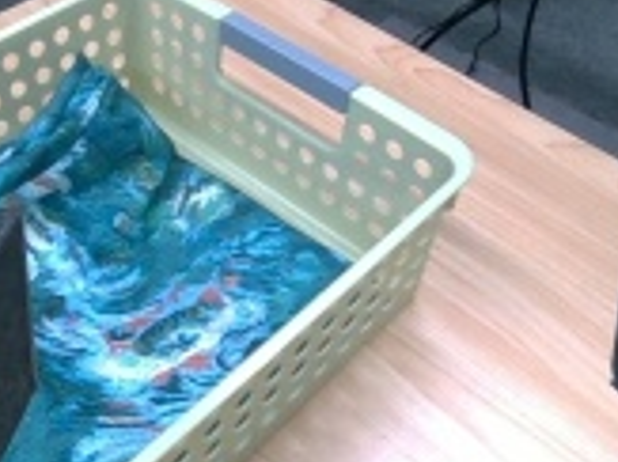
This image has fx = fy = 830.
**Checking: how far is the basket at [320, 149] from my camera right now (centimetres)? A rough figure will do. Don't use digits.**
Thirty-eight centimetres.

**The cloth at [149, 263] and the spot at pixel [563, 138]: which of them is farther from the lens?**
The spot at pixel [563, 138].

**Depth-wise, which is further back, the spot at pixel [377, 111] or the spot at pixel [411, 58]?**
The spot at pixel [411, 58].

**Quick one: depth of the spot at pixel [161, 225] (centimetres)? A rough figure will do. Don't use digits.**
Forty centimetres.

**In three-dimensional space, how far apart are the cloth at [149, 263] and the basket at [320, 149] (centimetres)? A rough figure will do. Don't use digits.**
Nine centimetres.

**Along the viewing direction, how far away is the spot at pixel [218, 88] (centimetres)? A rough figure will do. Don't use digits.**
Forty-one centimetres.

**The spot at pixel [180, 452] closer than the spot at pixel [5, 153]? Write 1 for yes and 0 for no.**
1

